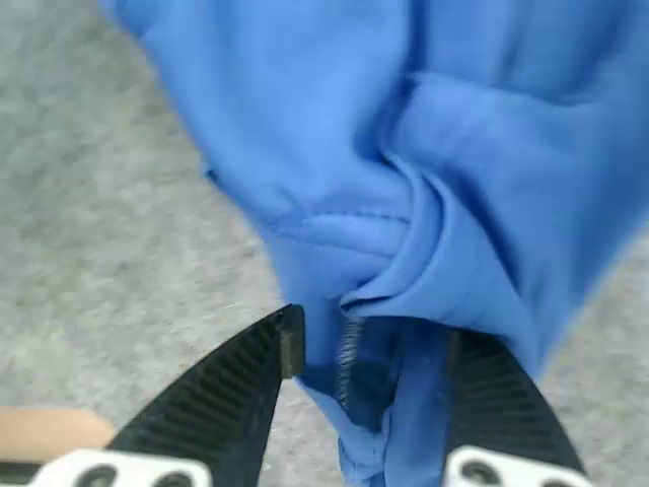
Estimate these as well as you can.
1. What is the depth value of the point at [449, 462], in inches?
About 3.0 in from the camera.
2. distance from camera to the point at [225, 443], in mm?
83 mm from the camera.
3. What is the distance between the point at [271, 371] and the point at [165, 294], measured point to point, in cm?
They're about 5.7 cm apart.
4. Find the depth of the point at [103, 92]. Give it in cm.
The camera is 12.1 cm from the point at [103, 92].
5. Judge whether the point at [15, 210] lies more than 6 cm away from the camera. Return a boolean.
True
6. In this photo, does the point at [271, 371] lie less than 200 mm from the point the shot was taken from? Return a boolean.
True
